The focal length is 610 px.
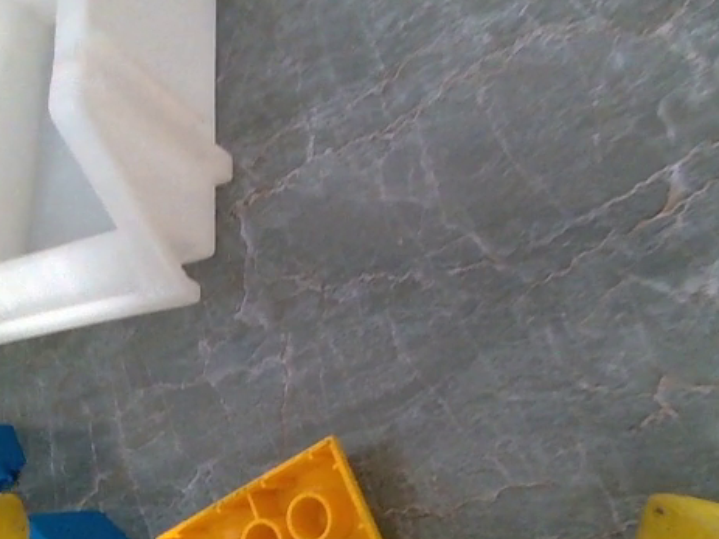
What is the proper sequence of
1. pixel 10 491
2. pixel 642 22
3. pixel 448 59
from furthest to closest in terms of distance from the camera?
pixel 10 491 > pixel 448 59 > pixel 642 22

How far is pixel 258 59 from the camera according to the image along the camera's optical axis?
0.242 m

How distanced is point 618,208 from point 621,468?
0.225 ft

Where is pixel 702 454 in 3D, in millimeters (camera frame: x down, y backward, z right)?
(44, -145, 81)

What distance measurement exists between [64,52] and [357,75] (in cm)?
9.8

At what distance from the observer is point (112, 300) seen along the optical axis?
0.191 metres

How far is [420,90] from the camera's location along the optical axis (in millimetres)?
207

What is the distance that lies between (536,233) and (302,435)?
3.66 inches

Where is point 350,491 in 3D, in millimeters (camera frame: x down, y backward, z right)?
(57, -153, -2)

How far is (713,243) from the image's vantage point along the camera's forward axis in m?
0.158

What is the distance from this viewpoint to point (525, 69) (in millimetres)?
193

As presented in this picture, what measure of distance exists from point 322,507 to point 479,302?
72 millimetres

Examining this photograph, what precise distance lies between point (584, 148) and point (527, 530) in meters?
0.107

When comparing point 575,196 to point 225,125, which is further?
point 225,125

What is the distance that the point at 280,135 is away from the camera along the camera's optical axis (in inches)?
8.89

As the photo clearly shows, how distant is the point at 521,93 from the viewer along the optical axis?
19.2 centimetres

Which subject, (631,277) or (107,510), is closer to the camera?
(631,277)

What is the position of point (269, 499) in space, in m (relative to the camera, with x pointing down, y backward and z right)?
(0.065, -0.167, -0.025)

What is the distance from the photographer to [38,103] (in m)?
0.284

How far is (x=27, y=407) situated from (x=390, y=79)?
0.632 ft

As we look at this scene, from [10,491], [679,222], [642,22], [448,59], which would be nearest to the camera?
[679,222]

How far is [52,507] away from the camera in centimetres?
21.9

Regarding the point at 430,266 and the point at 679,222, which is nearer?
the point at 679,222
